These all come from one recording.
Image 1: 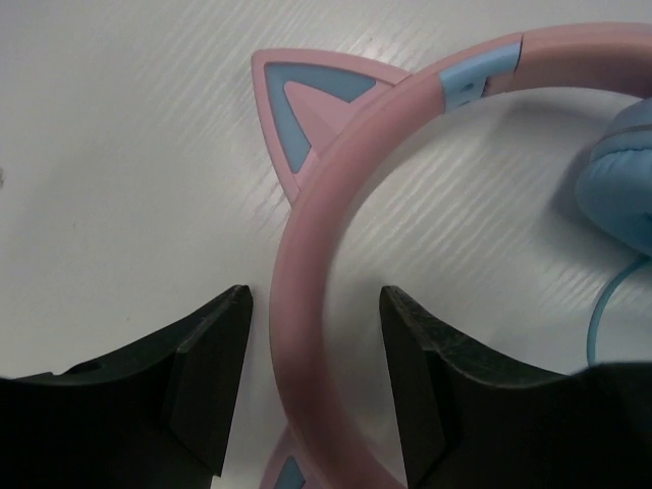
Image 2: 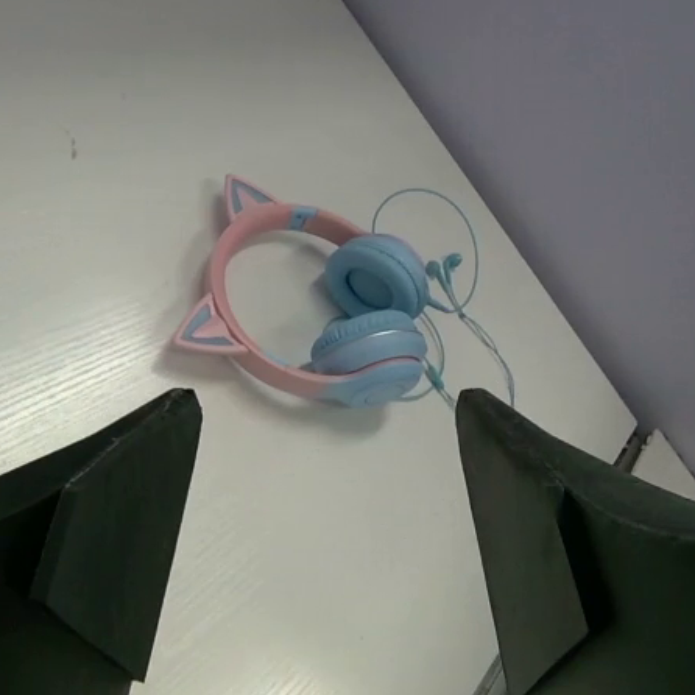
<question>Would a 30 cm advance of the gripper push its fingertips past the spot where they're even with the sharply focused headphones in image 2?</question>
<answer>Yep</answer>
